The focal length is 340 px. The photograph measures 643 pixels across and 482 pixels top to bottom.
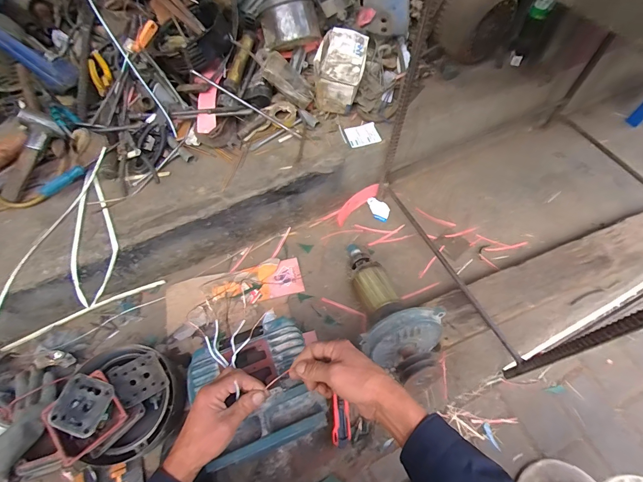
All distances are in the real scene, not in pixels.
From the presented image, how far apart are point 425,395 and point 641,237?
64.5 centimetres

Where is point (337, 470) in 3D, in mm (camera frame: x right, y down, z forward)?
(36, 532, 772)

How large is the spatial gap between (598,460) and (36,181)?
1528 mm

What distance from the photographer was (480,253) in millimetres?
840

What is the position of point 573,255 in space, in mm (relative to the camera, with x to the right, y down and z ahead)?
(572, 33, 764)

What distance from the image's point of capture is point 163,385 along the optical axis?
629 millimetres

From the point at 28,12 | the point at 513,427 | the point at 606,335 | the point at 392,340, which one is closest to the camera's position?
the point at 606,335

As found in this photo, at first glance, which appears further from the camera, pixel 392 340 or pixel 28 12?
pixel 28 12

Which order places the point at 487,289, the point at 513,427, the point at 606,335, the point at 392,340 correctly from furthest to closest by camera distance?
the point at 513,427 → the point at 487,289 → the point at 392,340 → the point at 606,335

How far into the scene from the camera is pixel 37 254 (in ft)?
2.225

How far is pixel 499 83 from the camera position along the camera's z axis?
0.925 m

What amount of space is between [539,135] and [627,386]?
73.4 cm

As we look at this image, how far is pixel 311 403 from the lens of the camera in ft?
1.768

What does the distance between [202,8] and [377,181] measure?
592 millimetres

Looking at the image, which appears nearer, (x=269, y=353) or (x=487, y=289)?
(x=269, y=353)

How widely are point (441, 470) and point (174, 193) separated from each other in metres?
0.687

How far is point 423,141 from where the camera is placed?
0.889 metres

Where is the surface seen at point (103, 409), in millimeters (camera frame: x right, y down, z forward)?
(-380, 295, 579)

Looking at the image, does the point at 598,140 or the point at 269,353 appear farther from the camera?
the point at 598,140

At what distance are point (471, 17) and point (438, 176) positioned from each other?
15.39 inches

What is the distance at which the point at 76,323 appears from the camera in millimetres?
788

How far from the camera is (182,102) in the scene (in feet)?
2.673

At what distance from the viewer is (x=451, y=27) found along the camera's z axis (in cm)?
85.2
